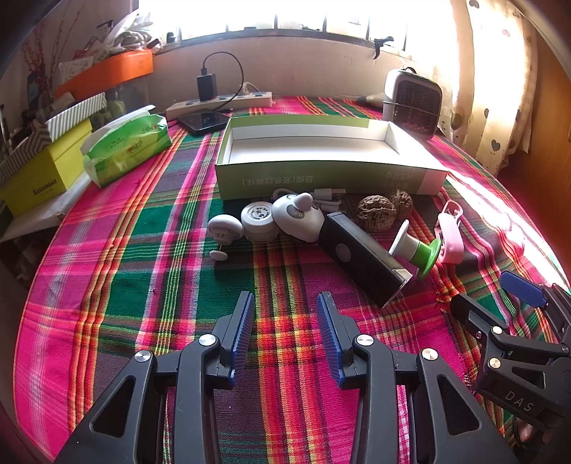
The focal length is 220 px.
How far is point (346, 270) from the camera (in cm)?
14.0
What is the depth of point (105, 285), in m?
0.128
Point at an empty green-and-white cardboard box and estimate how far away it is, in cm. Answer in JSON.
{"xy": [321, 178], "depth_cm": 18.3}
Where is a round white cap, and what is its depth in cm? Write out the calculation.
Location: (259, 221)
Opposite edges: (254, 202), (263, 242)
Size in pixels = sqrt((263 - 254)^2 + (242 - 202)^2) = 41 px
True size ≈ 3.0 cm
Distance = focal length * true size / size in pixels = 220 * 3.0 / 41 = 16.1 cm
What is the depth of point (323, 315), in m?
0.100
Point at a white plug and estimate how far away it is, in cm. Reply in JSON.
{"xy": [225, 228], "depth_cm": 14.3}
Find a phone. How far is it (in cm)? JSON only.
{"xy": [203, 121], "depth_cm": 33.2}
